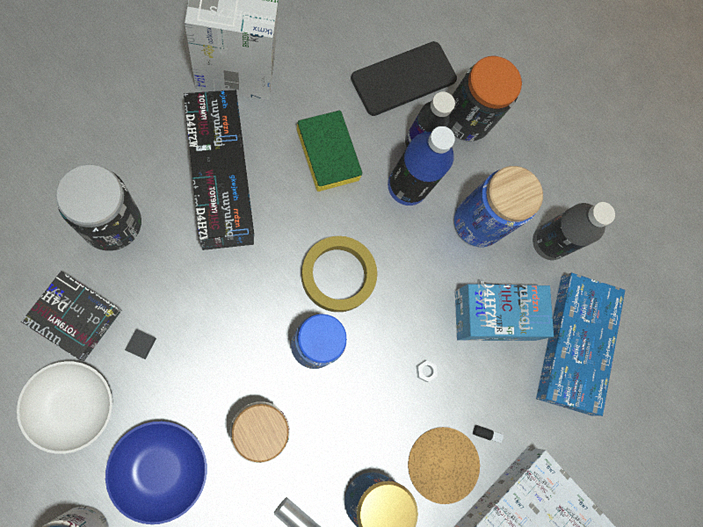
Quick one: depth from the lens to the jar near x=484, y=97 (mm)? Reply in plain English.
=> The camera is separated from the jar near x=484, y=97 by 882 mm.
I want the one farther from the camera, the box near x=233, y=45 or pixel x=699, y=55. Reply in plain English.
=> Of the box near x=233, y=45 and pixel x=699, y=55, the more distant from the viewpoint is pixel x=699, y=55.
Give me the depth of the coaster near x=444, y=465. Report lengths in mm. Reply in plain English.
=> The camera sees the coaster near x=444, y=465 at a depth of 893 mm.
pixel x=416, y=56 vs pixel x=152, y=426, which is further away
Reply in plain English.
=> Seen from the camera, of pixel x=416, y=56 and pixel x=152, y=426 the further one is pixel x=416, y=56.
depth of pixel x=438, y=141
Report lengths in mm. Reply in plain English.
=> The camera sees pixel x=438, y=141 at a depth of 797 mm.
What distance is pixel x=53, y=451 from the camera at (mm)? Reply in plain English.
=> Pixel x=53, y=451 lies at roughly 796 mm from the camera.
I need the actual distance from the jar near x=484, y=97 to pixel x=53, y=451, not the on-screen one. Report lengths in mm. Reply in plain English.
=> The distance of the jar near x=484, y=97 from pixel x=53, y=451 is about 714 mm.
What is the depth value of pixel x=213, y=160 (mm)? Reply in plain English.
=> In camera coordinates, pixel x=213, y=160 has a depth of 871 mm.
